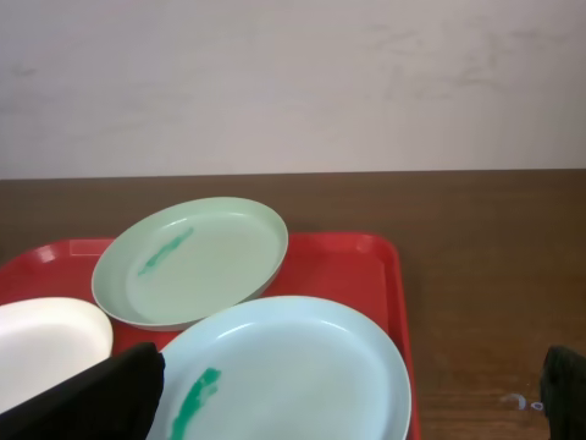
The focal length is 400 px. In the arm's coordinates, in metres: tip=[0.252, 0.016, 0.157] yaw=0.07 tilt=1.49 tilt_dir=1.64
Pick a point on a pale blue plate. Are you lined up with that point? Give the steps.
Pale blue plate: pixel (292, 367)
Spot straight below the gripper: below the picture
Error right in the picture: about -0.052 m
Error up in the picture: about 0.137 m
Picture right, in the arm's axes = (cos(yaw), sin(yaw)) = (cos(0.07), sin(0.07)) = (0.998, 0.070)
Picture up, in the arm's axes = (-sin(yaw), cos(yaw)) = (-0.070, 0.998)
Move = error right * picture right + error up * picture up = -0.052 * (0.998, 0.070) + 0.137 * (-0.070, 0.998) = (-0.061, 0.133) m
Goal = tip + move = (0.252, 0.016) + (-0.061, 0.133) = (0.191, 0.149) m
Distance to move = sqrt((-0.061)^2 + 0.133^2) = 0.146 m
Lined up (within 0.02 m)? 0.146 >= 0.02, so no
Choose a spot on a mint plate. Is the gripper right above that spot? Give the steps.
Mint plate: pixel (194, 259)
Spot straight below the gripper: below the picture
Error right in the picture: about -0.172 m
Error up in the picture: about 0.275 m
Picture right, in the arm's axes = (cos(yaw), sin(yaw)) = (cos(0.07), sin(0.07)) = (0.998, 0.070)
Picture up, in the arm's axes = (-sin(yaw), cos(yaw)) = (-0.070, 0.998)
Move = error right * picture right + error up * picture up = -0.172 * (0.998, 0.070) + 0.275 * (-0.070, 0.998) = (-0.191, 0.262) m
Goal = tip + move = (0.252, 0.016) + (-0.191, 0.262) = (0.061, 0.278) m
Distance to move = sqrt((-0.191)^2 + 0.262^2) = 0.324 m
Lined up (within 0.02 m)? 0.324 >= 0.02, so no
